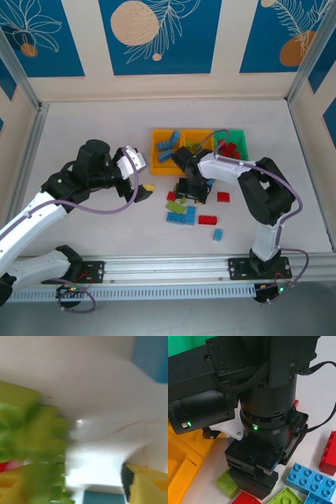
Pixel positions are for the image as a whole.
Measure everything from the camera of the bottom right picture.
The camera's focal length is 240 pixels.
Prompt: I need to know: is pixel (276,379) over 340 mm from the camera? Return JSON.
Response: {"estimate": false}

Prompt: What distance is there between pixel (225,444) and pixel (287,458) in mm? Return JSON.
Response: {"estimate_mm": 144}

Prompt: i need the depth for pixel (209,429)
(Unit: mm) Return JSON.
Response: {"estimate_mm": 319}

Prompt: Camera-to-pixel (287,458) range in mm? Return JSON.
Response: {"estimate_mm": 289}

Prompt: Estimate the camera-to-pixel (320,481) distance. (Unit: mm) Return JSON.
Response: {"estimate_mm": 338}

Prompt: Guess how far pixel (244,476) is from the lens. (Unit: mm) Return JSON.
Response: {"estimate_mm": 300}

